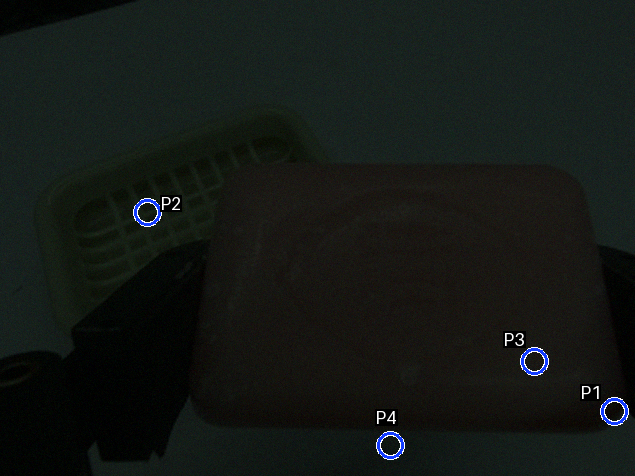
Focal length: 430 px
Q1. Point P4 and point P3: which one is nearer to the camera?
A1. point P3

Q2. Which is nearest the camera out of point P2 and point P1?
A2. point P1

